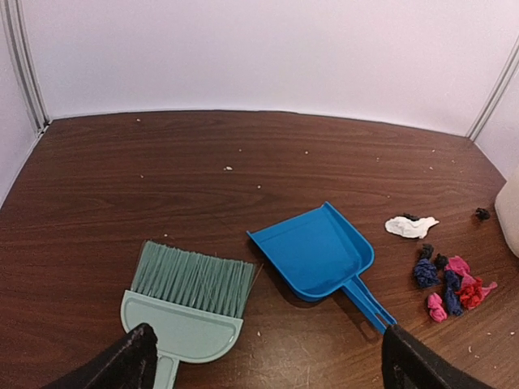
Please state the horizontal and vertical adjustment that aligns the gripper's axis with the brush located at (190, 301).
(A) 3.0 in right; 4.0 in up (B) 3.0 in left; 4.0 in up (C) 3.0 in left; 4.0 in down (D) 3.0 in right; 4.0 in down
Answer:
(C) 3.0 in left; 4.0 in down
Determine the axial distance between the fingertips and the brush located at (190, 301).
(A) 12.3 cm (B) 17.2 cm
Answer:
(A) 12.3 cm
